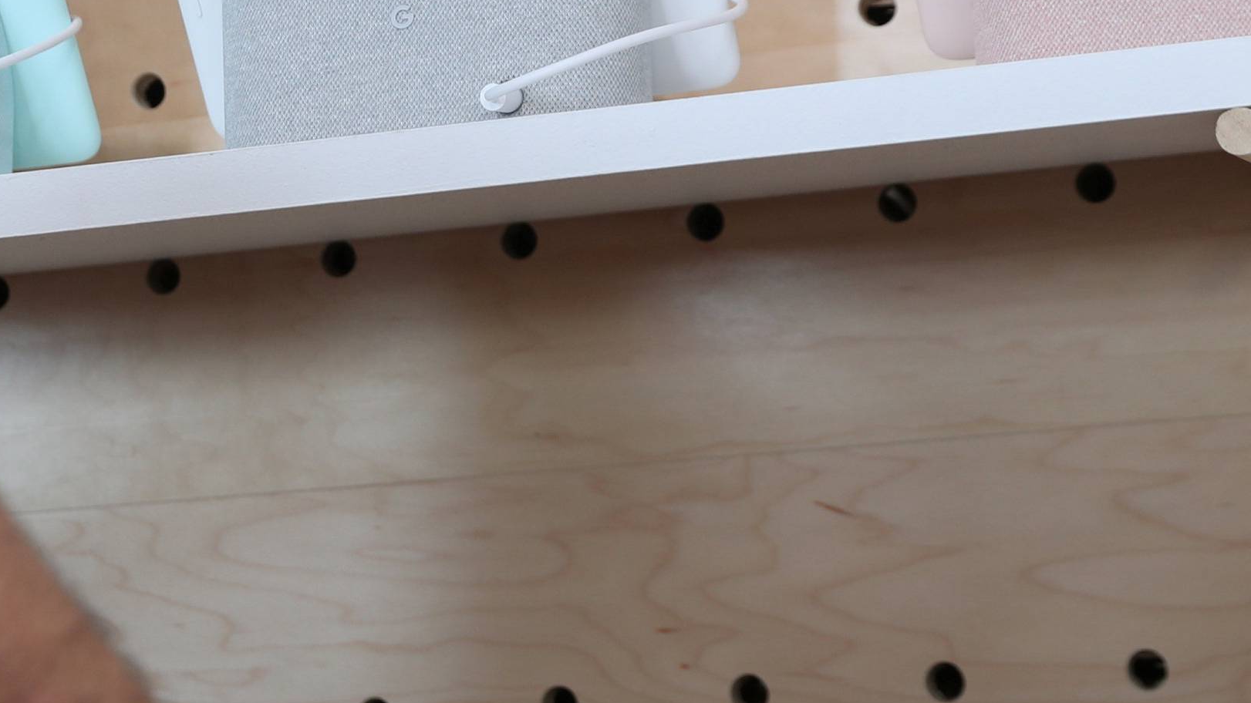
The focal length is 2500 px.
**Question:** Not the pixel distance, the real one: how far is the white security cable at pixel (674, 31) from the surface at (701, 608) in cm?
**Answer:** 21.4 cm

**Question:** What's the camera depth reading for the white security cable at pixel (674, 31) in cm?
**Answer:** 75.8 cm

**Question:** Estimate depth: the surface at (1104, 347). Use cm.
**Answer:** 83.7 cm

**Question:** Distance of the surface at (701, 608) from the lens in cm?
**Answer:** 85.1 cm

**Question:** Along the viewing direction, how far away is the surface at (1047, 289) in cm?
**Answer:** 84.3 cm

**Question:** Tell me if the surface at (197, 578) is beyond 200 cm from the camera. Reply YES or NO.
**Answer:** NO

